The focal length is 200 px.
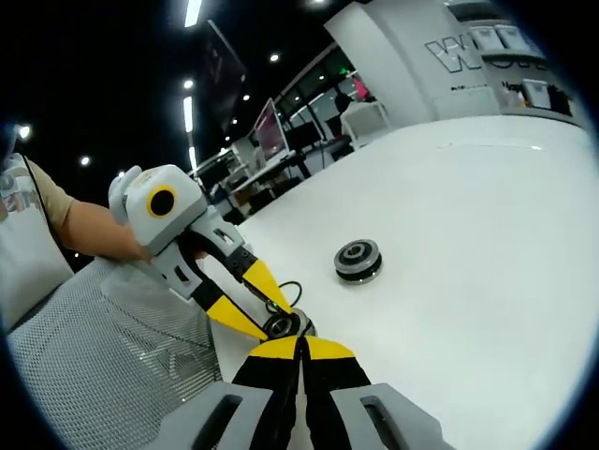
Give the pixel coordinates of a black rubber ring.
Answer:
(357,260)

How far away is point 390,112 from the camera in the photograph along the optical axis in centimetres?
183.1

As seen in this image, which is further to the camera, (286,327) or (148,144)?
(148,144)

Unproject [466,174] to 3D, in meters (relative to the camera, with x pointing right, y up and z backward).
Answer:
(0.246, 0.093, -0.209)

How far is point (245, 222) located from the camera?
58.1cm

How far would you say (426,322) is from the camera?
100mm

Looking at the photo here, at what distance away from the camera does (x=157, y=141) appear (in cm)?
244.4

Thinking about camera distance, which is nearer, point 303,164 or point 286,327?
point 286,327

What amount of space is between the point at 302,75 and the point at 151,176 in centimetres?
390.4

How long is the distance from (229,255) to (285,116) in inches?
177.07

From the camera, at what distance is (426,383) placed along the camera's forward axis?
0.221ft

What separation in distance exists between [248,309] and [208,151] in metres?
5.051

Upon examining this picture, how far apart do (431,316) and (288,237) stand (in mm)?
251

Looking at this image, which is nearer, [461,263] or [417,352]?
[417,352]

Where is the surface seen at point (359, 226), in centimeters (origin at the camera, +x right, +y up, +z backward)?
(7.3, 1.4, -24.5)

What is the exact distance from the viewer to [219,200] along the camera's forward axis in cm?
334.9

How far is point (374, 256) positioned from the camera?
0.156 metres

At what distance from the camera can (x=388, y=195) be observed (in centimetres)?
27.8
